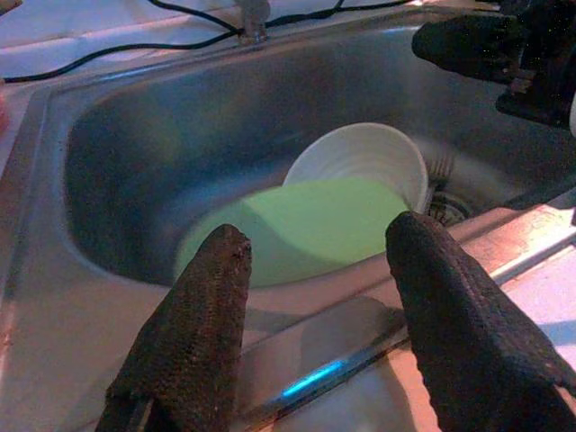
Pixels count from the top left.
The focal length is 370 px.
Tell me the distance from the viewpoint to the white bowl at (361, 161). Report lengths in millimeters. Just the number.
412

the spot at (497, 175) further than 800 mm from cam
Nope

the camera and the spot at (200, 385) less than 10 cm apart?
Yep

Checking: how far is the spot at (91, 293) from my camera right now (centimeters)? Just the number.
13.9

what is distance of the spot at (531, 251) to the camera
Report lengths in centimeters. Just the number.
13.0

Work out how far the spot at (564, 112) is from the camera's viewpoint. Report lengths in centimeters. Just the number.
16.3

